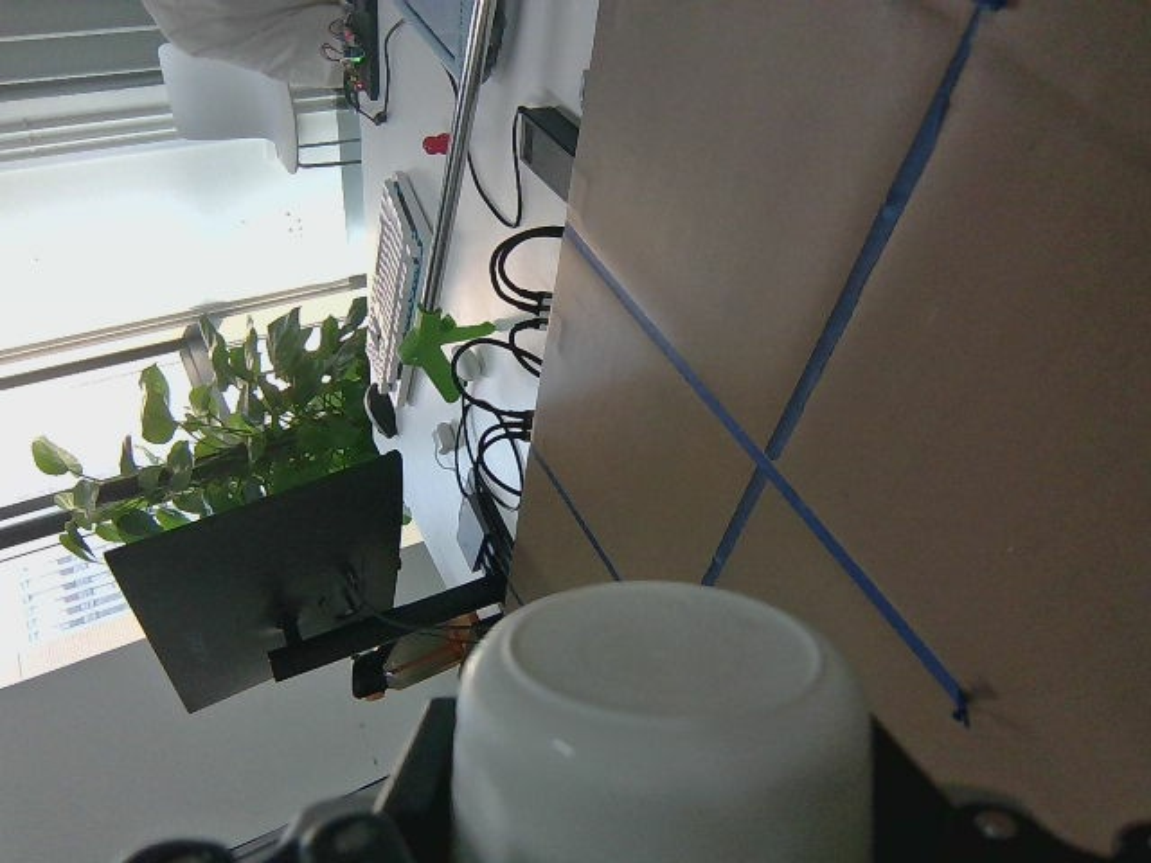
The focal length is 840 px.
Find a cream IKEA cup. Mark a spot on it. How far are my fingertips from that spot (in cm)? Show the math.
Where the fingertips would meet: pixel (640, 732), depth ≈ 16.0 cm
Cream IKEA cup: pixel (644, 720), depth ≈ 9.9 cm
Ahead = object depth − fingertip depth = 9.9 − 16.0 = -6.1 cm
Right of the fingertips ≈ -0.4 cm
Down from the fingertips ≈ -2.3 cm
Straight-line distance = √(ahead² + right² + down²) = √((-6.1)² + (-0.4)² + (-2.3)²) = 6.5 cm
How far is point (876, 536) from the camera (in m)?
0.413
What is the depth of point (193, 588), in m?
0.934
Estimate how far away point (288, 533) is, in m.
0.951
